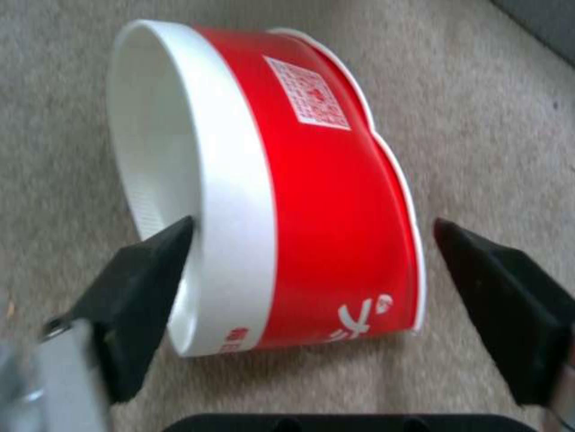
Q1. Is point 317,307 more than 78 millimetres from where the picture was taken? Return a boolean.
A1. True

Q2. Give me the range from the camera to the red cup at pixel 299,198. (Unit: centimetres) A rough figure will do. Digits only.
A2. 12

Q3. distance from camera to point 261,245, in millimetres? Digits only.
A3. 111

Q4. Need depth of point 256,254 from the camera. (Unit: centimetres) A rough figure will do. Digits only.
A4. 11

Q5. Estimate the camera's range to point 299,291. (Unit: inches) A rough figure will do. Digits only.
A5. 5

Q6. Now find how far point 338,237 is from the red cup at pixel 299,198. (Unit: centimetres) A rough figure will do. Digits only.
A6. 2

